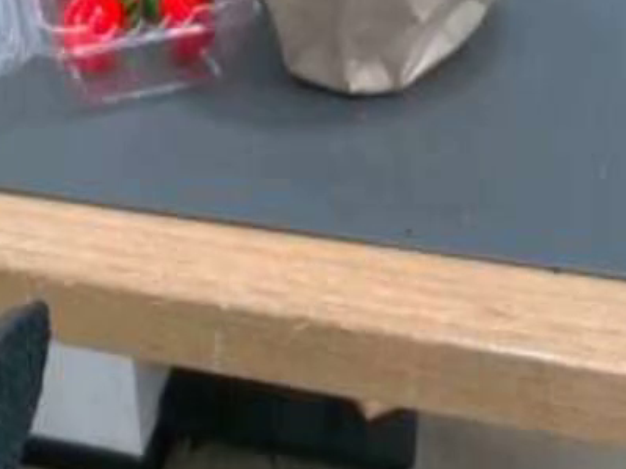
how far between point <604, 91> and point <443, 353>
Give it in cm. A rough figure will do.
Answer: 17
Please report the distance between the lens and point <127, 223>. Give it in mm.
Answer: 260
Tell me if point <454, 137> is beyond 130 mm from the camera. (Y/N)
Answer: Y.
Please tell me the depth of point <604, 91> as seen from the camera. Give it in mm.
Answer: 342
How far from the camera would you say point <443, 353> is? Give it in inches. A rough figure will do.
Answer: 8
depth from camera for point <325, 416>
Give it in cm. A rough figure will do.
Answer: 123
